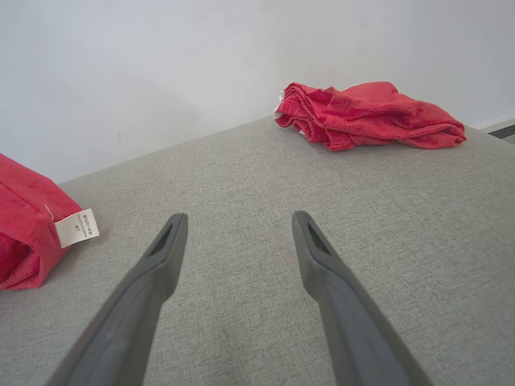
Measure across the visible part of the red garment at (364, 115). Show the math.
Real size: about 19.3 cm
Opposite edges: (275, 117), (449, 115)
Apparent size = sqrt((449 - 275)^2 + (117 - 115)^2) = 174 px
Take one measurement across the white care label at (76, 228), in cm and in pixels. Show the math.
Real size: about 2.6 cm
Opposite edges: (71, 214), (80, 240)
Apparent size = sqrt((80 - 71)^2 + (240 - 214)^2) = 28 px
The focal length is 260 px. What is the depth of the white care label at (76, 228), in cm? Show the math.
Depth = focal length * real size / apparent size = 260 * 2.6 / 28 = 24.1 cm
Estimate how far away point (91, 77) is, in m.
0.492
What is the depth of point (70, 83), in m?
0.489
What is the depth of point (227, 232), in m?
0.220
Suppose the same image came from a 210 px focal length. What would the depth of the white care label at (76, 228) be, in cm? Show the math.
Depth = focal length * real size / apparent size = 210 * 2.6 / 28 = 19.5 cm
